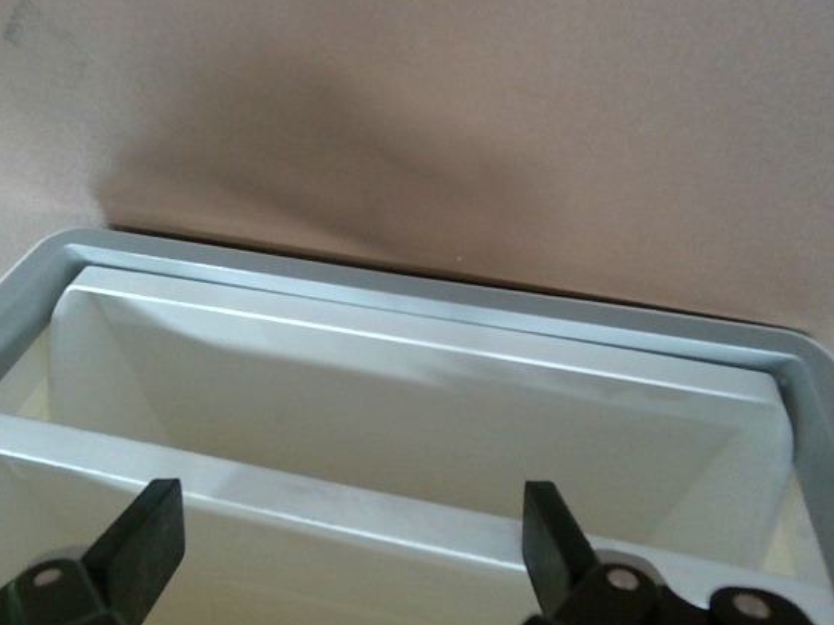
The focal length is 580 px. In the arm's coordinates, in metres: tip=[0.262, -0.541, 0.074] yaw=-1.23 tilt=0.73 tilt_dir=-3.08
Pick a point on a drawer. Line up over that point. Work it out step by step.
Drawer: at (414, 381)
Spot straight below the gripper: (352, 513)
Offset right in the image ≈ 0.007 m
Offset up in the image ≈ -0.014 m, after correcting for the viewing angle (in raw pixels, the point is above the landing spot)
Image right, in the arm's axes = (cos(yaw), sin(yaw)) = (cos(-1.23), sin(-1.23)) = (0.334, -0.942)
Image up, in the arm's axes = (-sin(yaw), cos(yaw)) = (0.942, 0.334)
Move = offset right × image right + offset up × image up = 0.007 × (0.334, -0.942) + (-0.014) × (0.942, 0.334) = (-0.011, -0.011) m
Target = tip + move = (0.262, -0.541) + (-0.011, -0.011) = (0.251, -0.552) m
Length of the move = √((-0.011)² + (-0.011)²) = 0.016 m
Already lined up (within 0.02 m)? 0.016 < 0.02, so yes
